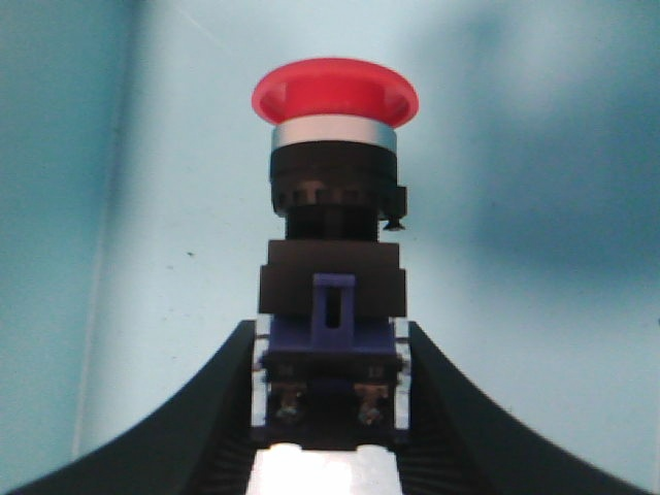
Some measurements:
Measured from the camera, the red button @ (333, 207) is 11 cm away.
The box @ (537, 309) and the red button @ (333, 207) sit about 13 cm from each other.
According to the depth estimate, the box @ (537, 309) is 20 cm from the camera.
